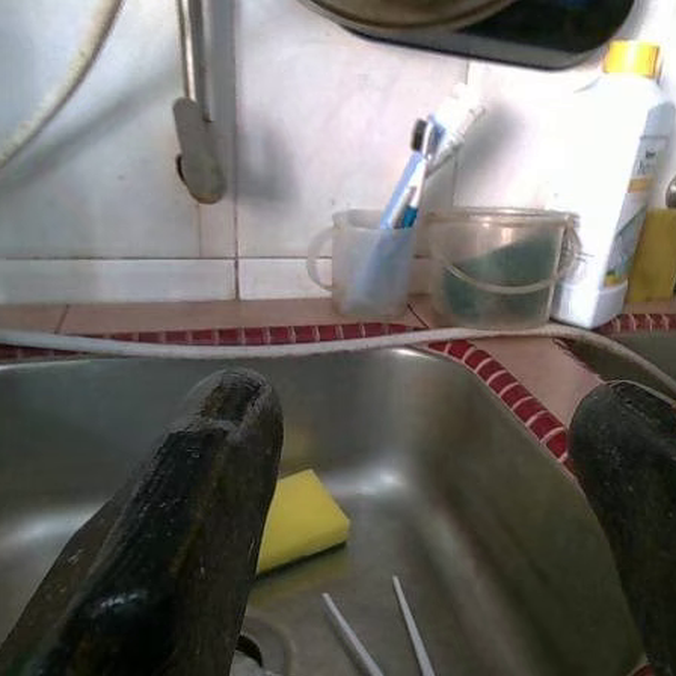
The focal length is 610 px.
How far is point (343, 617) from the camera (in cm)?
42.3
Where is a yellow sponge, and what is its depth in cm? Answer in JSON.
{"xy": [308, 524], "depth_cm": 47.3}
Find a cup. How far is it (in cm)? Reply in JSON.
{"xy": [371, 255], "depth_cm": 48.7}
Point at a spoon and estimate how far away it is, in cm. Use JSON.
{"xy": [248, 672], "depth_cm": 38.4}
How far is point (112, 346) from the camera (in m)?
0.428
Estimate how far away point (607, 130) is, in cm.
48.2
